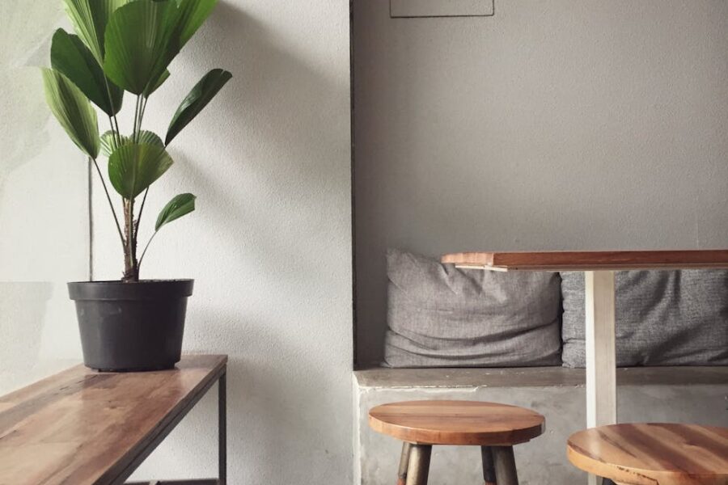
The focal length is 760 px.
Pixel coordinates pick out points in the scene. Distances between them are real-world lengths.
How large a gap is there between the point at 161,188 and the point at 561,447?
5.00ft

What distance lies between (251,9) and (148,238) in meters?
0.85

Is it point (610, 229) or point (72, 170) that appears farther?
point (610, 229)

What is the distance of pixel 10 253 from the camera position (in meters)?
1.97

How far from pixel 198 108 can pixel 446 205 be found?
1057 mm

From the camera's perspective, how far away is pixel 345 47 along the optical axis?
258cm

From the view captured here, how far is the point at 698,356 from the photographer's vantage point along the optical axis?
8.66ft

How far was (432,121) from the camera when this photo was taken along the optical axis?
2.93m

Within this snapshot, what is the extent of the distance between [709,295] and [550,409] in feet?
2.59

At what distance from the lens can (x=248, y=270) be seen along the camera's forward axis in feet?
8.36

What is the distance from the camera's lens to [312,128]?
2574 mm

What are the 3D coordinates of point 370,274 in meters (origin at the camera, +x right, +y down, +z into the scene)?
(0.02, 0.12, 2.88)

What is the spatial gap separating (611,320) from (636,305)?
0.89 m

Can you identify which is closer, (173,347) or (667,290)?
(173,347)

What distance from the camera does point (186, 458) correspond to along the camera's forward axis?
2.49 m

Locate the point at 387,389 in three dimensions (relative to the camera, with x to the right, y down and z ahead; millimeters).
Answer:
(70, 443, 2291)

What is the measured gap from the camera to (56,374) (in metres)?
2.07

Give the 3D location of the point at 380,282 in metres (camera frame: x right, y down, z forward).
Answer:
(0.06, 0.15, 2.88)

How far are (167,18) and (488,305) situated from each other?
4.61 feet

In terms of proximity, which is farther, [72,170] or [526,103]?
[526,103]

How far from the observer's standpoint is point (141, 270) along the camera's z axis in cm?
253
